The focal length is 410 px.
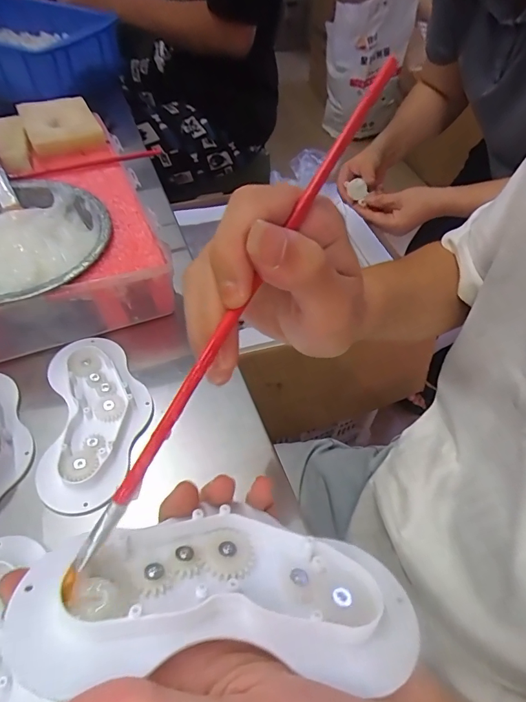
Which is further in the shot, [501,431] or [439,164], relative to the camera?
[439,164]

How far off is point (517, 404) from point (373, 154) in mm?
513

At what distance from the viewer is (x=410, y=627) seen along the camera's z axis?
168mm

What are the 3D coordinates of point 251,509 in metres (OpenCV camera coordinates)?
(-0.006, 0.079, 0.207)

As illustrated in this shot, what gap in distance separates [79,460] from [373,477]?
0.940 feet

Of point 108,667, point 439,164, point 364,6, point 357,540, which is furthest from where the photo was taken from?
point 364,6

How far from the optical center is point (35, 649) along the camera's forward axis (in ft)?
0.459

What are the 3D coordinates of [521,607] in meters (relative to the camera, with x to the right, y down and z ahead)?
(0.181, 0.179, 0.288)

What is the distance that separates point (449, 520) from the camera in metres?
0.355

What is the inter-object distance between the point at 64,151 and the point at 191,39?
57.3 centimetres

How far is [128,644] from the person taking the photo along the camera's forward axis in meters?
0.145

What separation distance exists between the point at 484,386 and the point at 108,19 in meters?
0.738

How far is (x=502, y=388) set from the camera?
0.341m

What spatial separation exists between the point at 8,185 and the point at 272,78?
2.627 ft

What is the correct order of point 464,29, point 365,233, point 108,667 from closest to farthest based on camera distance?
point 108,667, point 464,29, point 365,233

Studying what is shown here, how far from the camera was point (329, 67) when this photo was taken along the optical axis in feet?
6.033

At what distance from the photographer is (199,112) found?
0.909m

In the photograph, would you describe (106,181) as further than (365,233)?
No

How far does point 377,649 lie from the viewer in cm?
15.9

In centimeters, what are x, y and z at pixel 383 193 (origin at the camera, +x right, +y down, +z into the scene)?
(19.2, -25.1, 65.9)

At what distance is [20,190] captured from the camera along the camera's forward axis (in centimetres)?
39.5

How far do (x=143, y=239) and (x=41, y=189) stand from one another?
4.99 inches

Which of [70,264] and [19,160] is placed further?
[19,160]
